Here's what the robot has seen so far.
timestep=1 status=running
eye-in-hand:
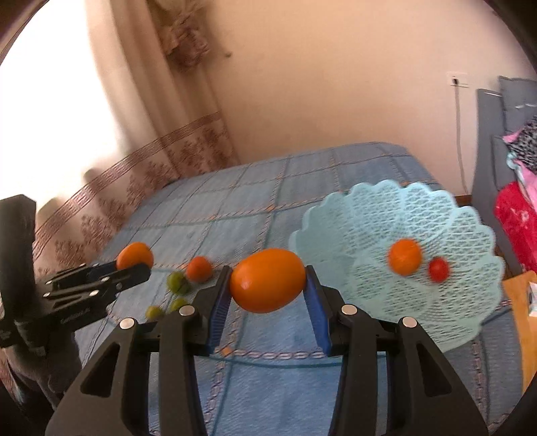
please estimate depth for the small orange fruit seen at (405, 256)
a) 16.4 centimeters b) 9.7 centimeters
a

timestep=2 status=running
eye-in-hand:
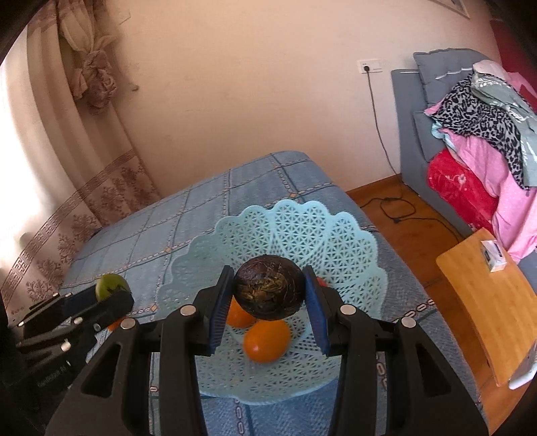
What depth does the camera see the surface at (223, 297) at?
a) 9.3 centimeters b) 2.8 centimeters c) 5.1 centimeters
a

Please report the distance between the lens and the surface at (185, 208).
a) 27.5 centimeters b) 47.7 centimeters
b

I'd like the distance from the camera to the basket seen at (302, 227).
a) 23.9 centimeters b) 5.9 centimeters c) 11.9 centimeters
a

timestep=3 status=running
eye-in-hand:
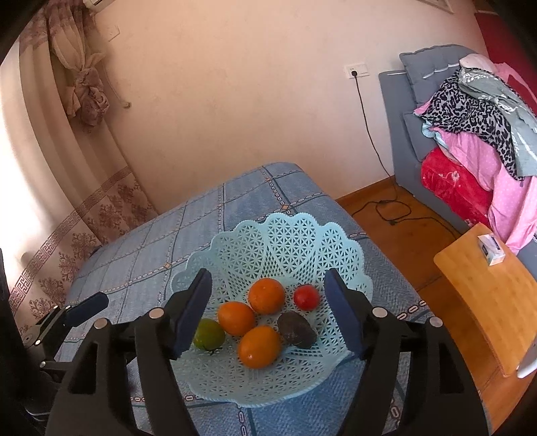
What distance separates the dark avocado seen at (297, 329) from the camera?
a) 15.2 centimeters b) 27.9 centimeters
a

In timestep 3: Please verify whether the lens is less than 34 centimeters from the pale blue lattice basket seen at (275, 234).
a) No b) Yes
b

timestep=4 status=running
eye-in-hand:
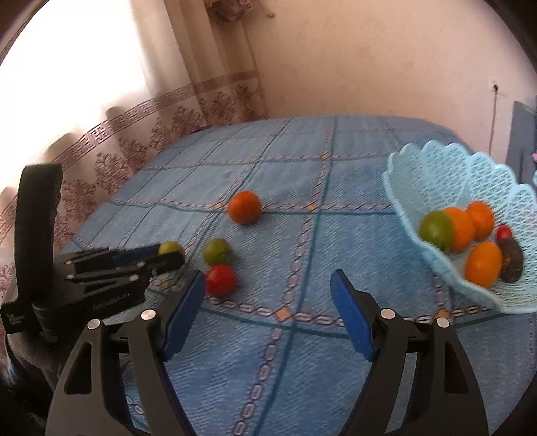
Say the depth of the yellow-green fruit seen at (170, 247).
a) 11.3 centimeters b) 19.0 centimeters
b

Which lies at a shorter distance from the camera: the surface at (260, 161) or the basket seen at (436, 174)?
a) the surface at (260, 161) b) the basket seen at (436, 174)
b

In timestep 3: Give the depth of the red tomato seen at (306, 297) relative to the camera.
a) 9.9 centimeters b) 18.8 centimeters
b

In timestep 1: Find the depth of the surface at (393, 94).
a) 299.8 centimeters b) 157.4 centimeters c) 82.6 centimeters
c

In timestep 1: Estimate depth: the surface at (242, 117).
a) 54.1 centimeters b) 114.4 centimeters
b

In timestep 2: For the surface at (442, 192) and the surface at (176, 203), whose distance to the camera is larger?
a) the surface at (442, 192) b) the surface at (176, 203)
a

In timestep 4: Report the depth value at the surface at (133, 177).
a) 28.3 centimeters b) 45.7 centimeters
b

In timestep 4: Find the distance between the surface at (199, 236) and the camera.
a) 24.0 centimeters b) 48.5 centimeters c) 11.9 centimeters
a

